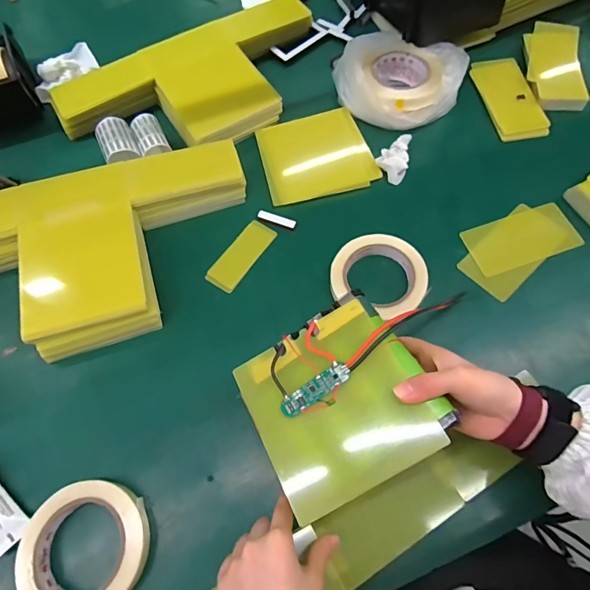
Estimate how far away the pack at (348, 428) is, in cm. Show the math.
Opposite edges: (282, 491), (445, 397)
Actual size ~ 16.0 cm
Apparent size = sqrt((445 - 282)**2 + (491 - 397)**2) = 188 px
Focal length ~ 410 px
Distance = focal length * actual size / apparent size = 410 * 16.0 / 188 = 34.9 cm
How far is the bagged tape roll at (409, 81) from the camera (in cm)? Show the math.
Opposite edges: (331, 73), (466, 73)
Actual size ~ 19.8 cm
Apparent size = 466 - 331 = 135 px
Distance = focal length * actual size / apparent size = 410 * 19.8 / 135 = 60.1 cm
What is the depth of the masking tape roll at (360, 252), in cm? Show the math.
Opposite edges: (330, 277), (428, 277)
Actual size ~ 11.9 cm
Apparent size = 428 - 330 = 98 px
Distance = focal length * actual size / apparent size = 410 * 11.9 / 98 = 49.8 cm
